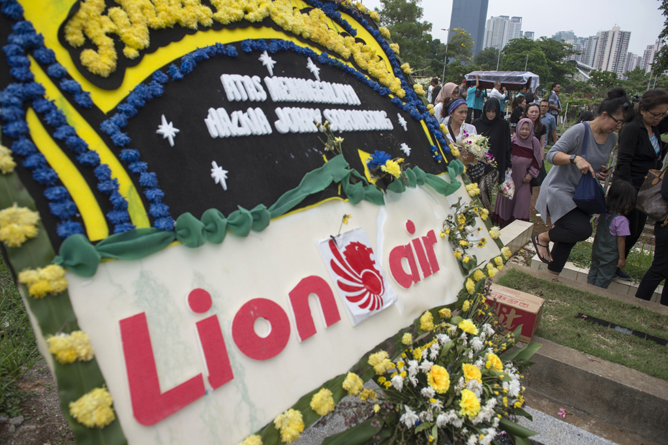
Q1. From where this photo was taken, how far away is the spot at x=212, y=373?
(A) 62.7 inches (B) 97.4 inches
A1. (A) 62.7 inches

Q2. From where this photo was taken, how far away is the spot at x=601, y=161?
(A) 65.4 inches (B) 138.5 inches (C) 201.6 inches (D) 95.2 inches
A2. (B) 138.5 inches

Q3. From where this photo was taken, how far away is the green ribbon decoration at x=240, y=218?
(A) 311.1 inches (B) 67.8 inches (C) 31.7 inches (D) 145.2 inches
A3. (B) 67.8 inches

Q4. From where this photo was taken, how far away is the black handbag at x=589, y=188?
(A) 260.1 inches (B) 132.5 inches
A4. (B) 132.5 inches

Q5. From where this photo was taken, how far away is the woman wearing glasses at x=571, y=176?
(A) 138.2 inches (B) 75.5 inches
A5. (A) 138.2 inches

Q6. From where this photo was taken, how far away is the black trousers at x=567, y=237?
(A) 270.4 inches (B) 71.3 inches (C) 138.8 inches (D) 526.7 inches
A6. (C) 138.8 inches

